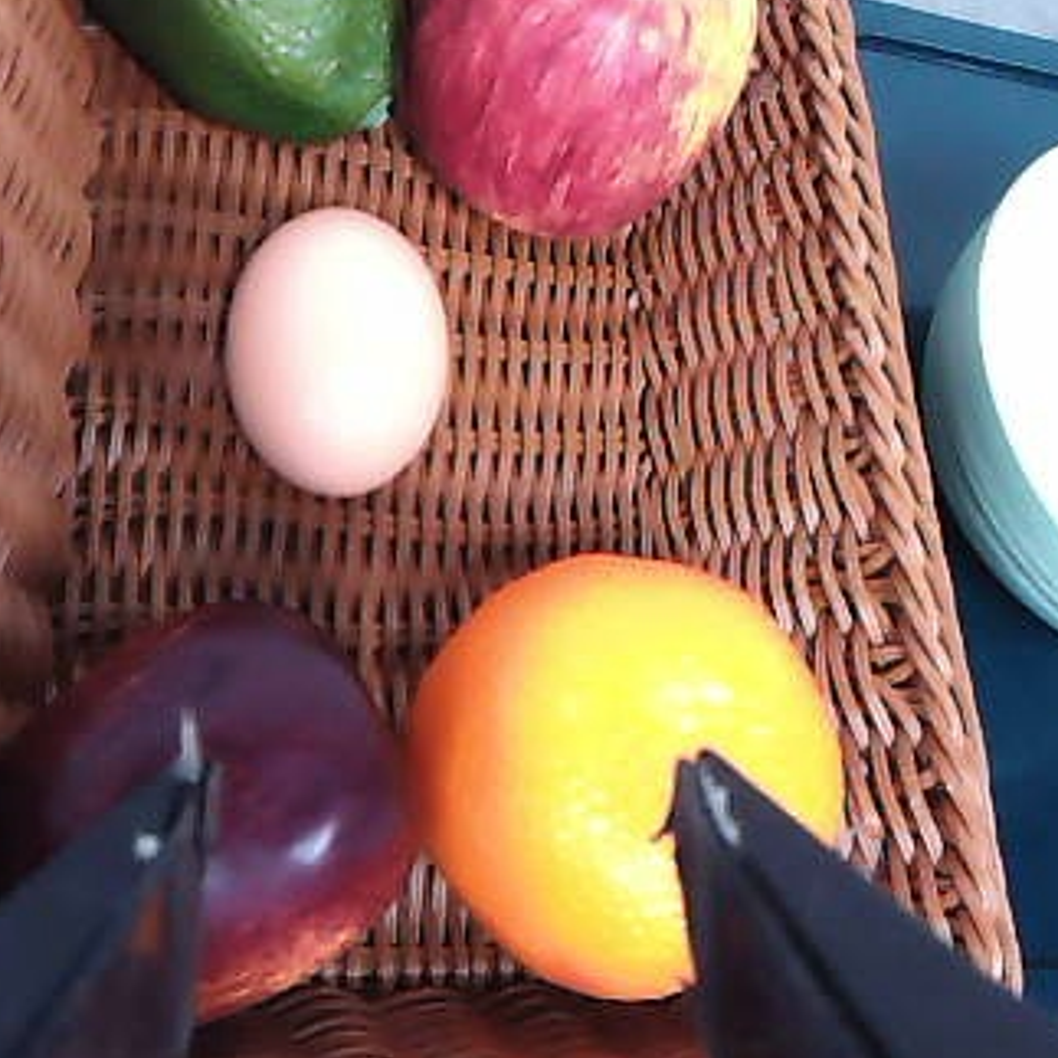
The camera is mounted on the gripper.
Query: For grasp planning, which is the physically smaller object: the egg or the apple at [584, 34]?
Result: egg
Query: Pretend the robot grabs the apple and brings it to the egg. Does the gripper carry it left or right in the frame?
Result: left
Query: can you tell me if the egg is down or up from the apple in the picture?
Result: down
